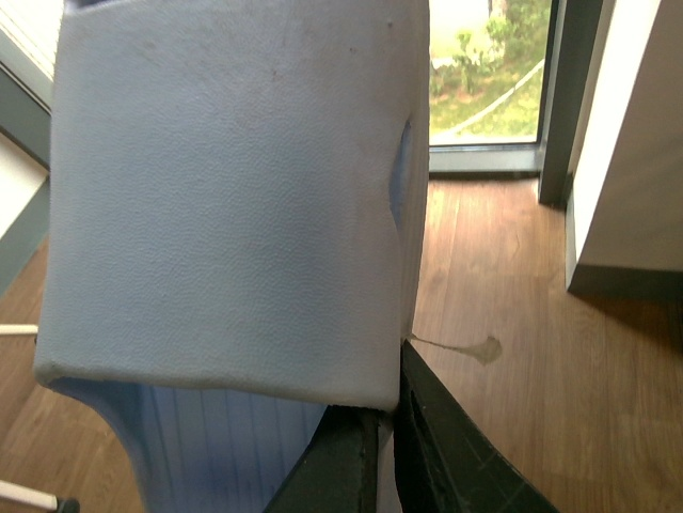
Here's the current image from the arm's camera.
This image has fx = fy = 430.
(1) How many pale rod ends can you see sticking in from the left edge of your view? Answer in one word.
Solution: Two
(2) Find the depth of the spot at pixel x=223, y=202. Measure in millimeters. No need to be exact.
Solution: 65
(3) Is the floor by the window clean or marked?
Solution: It is marked, with a stain or spill on it.
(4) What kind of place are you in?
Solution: Indoors, by a window
